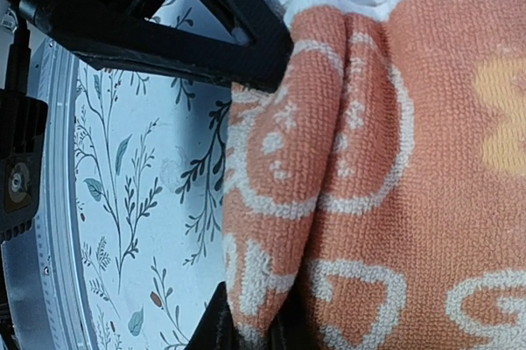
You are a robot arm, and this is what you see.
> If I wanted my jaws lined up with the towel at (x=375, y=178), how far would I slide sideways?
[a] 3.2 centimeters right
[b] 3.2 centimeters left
[a] 3.2 centimeters right
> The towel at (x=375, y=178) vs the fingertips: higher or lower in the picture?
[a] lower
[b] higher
[b] higher
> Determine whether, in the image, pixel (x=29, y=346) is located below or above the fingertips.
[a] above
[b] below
[b] below
